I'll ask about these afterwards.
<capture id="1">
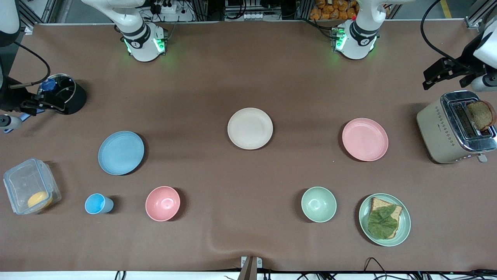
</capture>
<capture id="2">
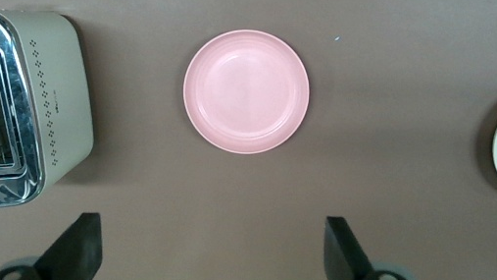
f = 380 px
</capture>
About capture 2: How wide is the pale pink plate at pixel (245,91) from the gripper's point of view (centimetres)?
Approx. 20 cm.
